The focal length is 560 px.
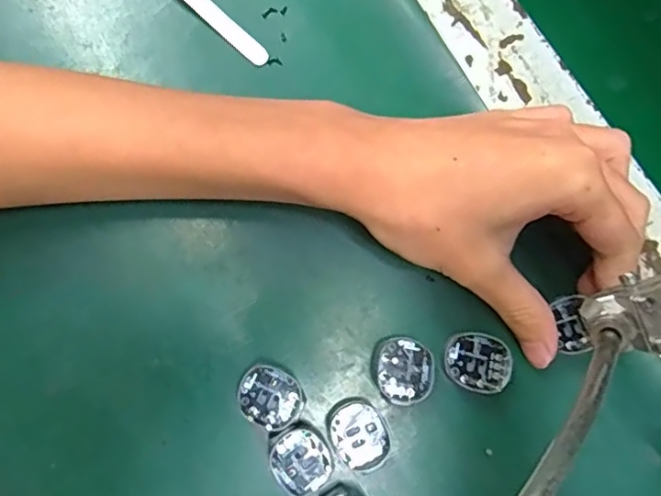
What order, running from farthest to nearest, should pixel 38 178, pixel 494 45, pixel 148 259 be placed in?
pixel 494 45 → pixel 148 259 → pixel 38 178

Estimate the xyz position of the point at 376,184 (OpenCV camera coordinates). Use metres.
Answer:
(0.018, -0.025, 0.216)

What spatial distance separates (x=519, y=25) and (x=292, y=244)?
164 mm

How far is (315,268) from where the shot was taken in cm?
26.1

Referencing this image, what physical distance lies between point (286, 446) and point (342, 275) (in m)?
0.08

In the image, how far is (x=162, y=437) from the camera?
0.814 ft

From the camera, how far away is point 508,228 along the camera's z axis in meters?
0.23

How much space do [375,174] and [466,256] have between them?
50 mm

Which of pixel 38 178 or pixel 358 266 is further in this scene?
pixel 358 266

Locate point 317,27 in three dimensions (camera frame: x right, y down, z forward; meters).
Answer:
(-0.007, -0.113, 0.277)

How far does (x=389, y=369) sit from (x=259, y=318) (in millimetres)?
63

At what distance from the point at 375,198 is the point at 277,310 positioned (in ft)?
0.25

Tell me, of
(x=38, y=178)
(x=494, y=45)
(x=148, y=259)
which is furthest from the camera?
(x=494, y=45)

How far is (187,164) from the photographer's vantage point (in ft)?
0.68

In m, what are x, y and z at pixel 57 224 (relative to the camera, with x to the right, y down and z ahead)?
(-0.128, -0.011, 0.253)

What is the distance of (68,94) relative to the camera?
0.21 m

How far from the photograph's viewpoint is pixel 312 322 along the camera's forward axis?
0.26 metres

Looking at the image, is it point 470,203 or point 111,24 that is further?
point 111,24

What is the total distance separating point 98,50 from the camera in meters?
0.27

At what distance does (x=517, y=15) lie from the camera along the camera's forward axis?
0.29m

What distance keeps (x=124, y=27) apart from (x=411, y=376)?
218 millimetres

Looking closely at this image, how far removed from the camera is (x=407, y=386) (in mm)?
253

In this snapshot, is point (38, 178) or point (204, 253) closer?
point (38, 178)
